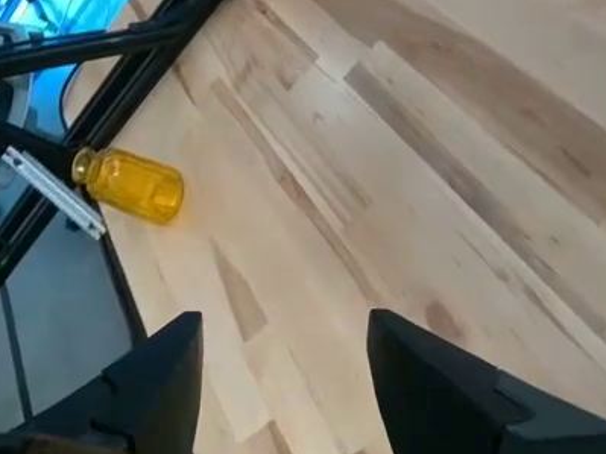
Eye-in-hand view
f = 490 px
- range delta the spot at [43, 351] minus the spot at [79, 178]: 1.57 metres
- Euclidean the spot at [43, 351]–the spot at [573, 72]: 2.23 metres
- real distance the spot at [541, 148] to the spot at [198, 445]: 0.36 metres
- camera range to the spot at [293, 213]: 0.44 metres
